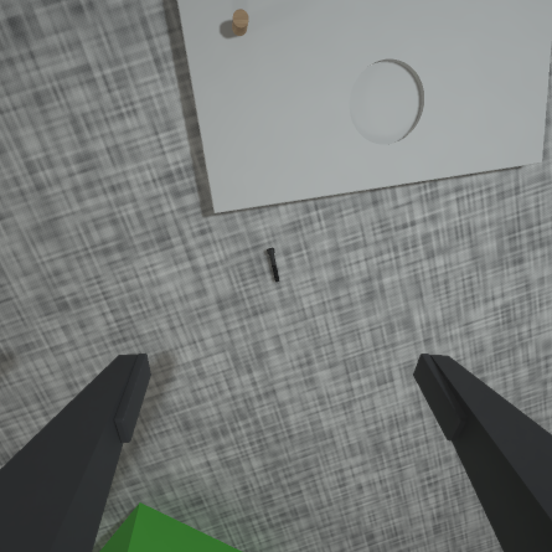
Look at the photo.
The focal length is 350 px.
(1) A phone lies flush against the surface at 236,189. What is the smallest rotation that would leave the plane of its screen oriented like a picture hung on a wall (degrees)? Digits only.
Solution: 90
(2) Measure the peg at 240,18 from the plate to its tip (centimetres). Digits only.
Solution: 1.0
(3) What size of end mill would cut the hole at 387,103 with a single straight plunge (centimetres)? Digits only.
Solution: 4.1
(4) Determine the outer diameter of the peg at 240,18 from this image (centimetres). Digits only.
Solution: 0.7
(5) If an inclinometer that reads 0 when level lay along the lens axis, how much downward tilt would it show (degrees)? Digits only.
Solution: 73
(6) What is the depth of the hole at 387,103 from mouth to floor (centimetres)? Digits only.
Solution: 0.3
